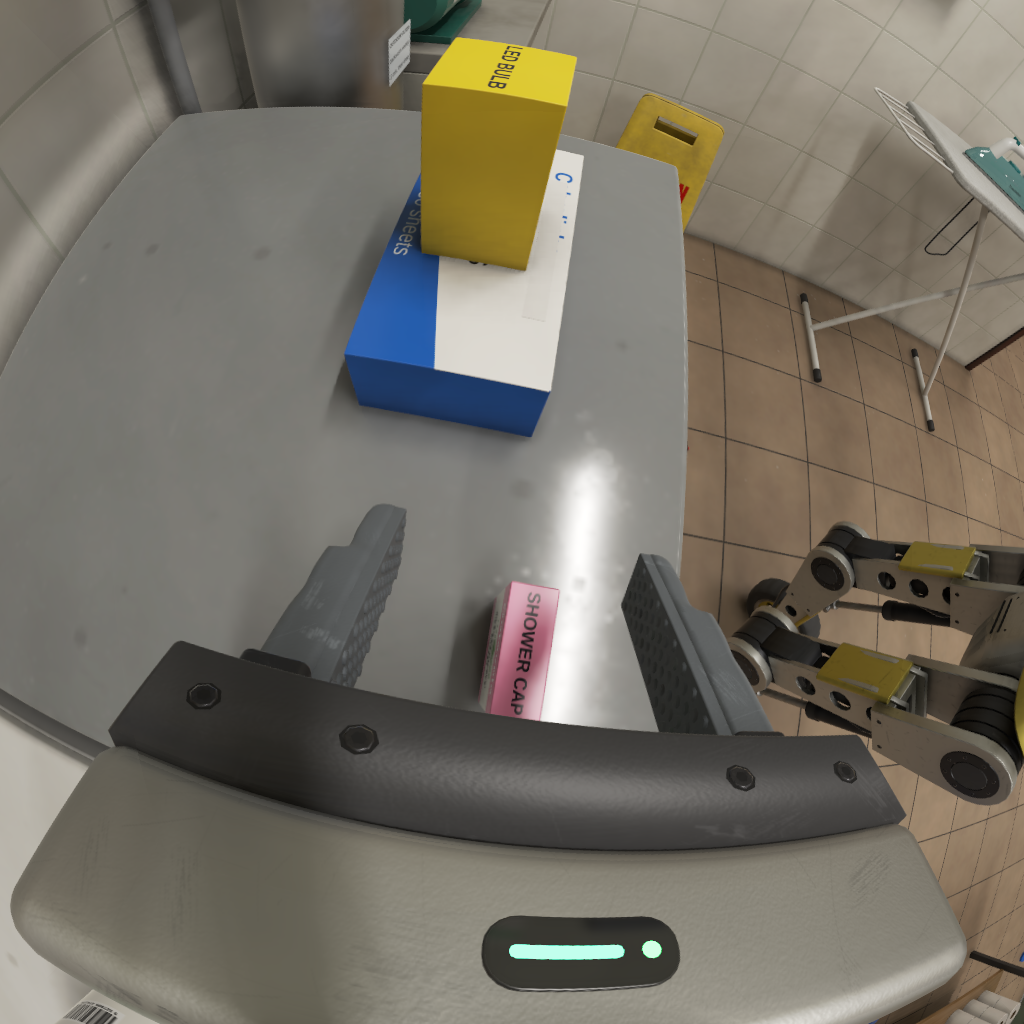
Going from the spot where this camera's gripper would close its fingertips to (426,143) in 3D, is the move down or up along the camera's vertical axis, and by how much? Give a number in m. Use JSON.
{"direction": "up", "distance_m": 0.187}

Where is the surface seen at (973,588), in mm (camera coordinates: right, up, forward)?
(615, -102, 478)

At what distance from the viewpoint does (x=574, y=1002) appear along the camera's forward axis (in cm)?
2.9

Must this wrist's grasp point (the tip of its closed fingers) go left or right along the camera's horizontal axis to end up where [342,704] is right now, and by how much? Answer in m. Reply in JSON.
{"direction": "left", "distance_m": 0.023}

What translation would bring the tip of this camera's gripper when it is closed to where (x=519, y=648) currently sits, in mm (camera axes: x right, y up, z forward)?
(1, -43, 58)

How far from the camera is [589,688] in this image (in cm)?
27.7

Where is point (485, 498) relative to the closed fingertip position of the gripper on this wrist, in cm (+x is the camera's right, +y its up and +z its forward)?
(-1.8, 2.2, 14.7)

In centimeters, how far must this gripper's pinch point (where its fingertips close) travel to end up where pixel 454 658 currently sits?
14.1

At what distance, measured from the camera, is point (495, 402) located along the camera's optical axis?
276 millimetres

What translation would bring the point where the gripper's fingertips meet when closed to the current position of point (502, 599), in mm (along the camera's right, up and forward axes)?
(-7, -27, 87)

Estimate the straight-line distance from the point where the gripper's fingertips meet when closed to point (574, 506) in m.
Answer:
0.16

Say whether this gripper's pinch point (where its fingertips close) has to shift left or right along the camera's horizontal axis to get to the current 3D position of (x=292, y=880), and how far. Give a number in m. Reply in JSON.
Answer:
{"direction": "left", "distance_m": 0.022}

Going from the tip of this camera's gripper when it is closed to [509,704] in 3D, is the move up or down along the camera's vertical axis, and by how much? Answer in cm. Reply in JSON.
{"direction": "down", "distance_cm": 6.6}

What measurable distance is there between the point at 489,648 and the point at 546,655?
5.4 cm

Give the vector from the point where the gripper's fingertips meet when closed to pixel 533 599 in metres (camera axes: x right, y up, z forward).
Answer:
(0.007, -0.023, 0.064)

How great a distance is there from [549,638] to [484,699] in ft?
0.16

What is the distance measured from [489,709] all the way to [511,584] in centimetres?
5.4

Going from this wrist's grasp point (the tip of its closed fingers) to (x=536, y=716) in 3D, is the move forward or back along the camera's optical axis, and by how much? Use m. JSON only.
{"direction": "forward", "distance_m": 0.051}

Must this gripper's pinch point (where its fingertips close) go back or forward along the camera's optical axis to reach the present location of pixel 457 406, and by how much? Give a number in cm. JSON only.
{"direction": "forward", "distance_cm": 13.5}

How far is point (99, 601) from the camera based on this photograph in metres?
0.25
